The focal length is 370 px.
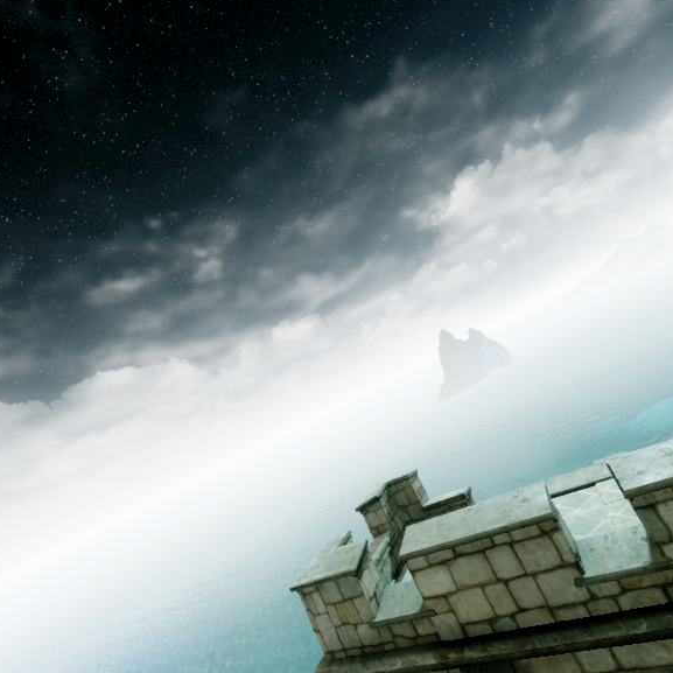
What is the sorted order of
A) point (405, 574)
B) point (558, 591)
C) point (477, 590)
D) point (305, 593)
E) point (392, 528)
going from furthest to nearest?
1. point (392, 528)
2. point (405, 574)
3. point (305, 593)
4. point (477, 590)
5. point (558, 591)

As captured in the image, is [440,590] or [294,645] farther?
[294,645]

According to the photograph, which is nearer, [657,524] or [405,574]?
[657,524]

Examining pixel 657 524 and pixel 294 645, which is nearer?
pixel 657 524

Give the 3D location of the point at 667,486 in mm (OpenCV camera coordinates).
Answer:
(3582, 1626, 3946)

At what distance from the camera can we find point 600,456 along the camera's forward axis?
6420cm

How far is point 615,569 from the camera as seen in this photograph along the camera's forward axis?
4.24 metres

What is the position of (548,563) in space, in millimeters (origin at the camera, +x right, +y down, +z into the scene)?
(2613, 2789, 4551)

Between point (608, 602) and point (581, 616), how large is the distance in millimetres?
367

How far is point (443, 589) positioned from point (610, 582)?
2014 mm

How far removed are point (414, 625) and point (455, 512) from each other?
5.51 ft

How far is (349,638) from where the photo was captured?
5.94m

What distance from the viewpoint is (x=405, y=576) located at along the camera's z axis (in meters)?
7.48

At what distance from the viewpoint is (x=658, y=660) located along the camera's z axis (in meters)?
4.12

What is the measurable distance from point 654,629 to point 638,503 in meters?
1.31

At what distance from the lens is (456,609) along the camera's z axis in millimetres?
5116

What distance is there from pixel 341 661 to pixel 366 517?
2985mm

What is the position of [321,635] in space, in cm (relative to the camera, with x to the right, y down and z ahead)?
(-23, 484, 617)

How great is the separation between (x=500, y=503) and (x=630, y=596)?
1560mm

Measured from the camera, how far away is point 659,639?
13.2 feet

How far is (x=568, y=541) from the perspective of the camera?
14.7 feet

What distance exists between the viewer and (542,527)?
456 cm

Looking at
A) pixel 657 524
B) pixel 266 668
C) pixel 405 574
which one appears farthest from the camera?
pixel 266 668
